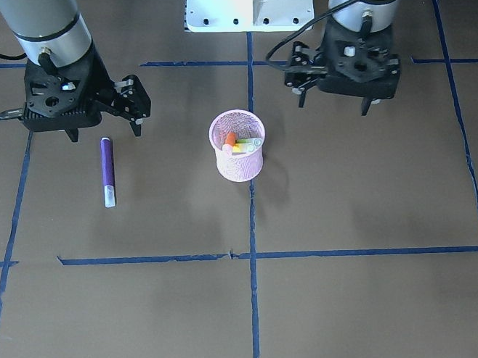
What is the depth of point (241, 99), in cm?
95.8
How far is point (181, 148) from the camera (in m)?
0.914
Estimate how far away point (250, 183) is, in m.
0.886
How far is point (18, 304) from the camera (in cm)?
78.3
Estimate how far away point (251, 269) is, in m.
0.825
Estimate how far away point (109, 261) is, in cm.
81.9
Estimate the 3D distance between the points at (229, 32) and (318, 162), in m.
0.342
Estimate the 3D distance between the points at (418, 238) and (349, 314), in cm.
18.1
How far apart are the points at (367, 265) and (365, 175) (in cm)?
17.0
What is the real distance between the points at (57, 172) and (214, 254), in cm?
31.6
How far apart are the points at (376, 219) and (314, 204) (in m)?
0.112
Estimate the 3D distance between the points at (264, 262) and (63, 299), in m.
0.323
